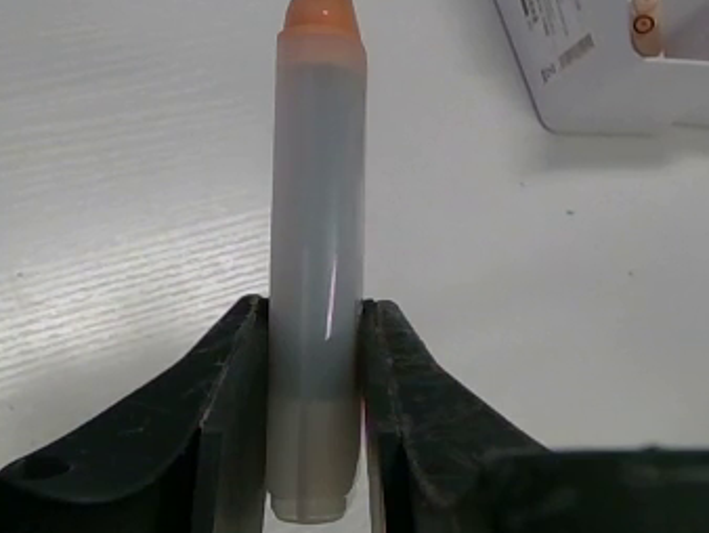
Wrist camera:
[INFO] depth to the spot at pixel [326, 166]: 13 centimetres.
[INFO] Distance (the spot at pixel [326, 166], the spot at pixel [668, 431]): 31 centimetres.
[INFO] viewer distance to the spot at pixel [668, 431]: 39 centimetres.
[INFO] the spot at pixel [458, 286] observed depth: 37 centimetres.
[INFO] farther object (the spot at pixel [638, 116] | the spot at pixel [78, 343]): The spot at pixel [638, 116].
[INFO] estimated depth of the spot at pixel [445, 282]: 37 centimetres.
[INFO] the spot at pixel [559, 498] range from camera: 3 centimetres.
